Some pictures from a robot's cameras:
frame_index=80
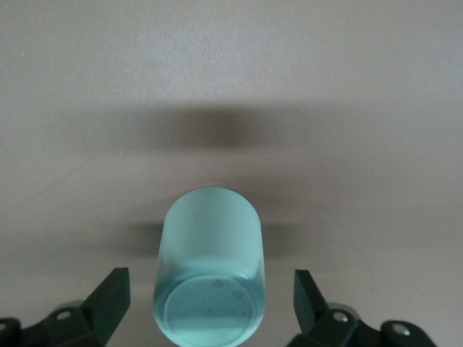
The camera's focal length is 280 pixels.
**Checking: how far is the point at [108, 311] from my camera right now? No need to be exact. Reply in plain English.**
Seen from the camera, the point at [108, 311] lies at a depth of 5 inches.

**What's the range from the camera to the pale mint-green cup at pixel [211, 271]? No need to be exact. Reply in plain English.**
As far as I can tell, the pale mint-green cup at pixel [211, 271] is 5 inches from the camera.

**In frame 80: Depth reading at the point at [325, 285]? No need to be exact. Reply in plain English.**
Looking through the camera, the point at [325, 285] is about 9 inches away.

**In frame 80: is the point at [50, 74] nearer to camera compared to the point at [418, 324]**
Yes

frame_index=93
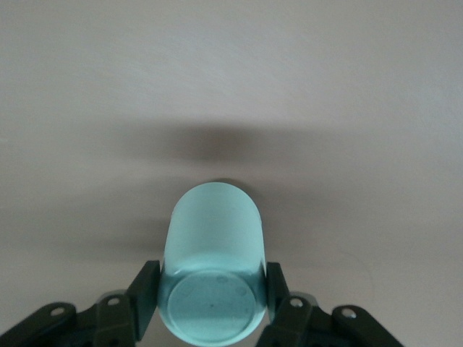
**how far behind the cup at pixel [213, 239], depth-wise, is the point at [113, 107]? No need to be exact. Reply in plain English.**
How much farther the point at [113, 107] is than the cup at pixel [213, 239] from the camera: 3 inches.

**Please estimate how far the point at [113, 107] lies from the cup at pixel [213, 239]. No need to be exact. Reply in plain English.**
From the point at [113, 107] to the cup at pixel [213, 239] it is 6 inches.

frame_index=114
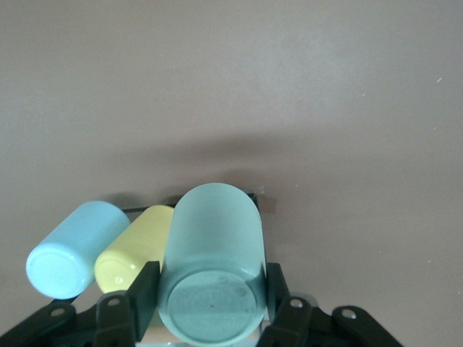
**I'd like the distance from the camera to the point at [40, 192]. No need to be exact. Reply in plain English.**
Along the camera's viewing axis, the point at [40, 192] is 16 inches out.

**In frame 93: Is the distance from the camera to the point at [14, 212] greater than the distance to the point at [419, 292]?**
No

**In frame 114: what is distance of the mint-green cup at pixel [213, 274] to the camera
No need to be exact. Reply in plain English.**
Looking through the camera, the mint-green cup at pixel [213, 274] is about 5 inches away.

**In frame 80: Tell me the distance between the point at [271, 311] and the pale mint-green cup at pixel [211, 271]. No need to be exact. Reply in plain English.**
As the crow flies, the point at [271, 311] to the pale mint-green cup at pixel [211, 271] is 5 inches.

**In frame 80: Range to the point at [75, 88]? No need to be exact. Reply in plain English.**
The estimated depth of the point at [75, 88] from the camera is 7 inches.

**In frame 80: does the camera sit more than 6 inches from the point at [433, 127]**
Yes

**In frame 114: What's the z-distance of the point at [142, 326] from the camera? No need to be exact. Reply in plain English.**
The camera sees the point at [142, 326] at a depth of 5 inches.

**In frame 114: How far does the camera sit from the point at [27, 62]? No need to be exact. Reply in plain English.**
From where the picture was taken, the point at [27, 62] is about 14 inches away.

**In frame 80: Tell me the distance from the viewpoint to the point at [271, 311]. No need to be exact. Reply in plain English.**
The point at [271, 311] sits 9 inches from the camera.

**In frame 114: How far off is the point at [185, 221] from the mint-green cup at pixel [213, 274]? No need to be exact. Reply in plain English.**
The estimated distance from the point at [185, 221] to the mint-green cup at pixel [213, 274] is 2 inches.

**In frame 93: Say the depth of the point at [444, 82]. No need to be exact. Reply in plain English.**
The camera is separated from the point at [444, 82] by 9 inches.

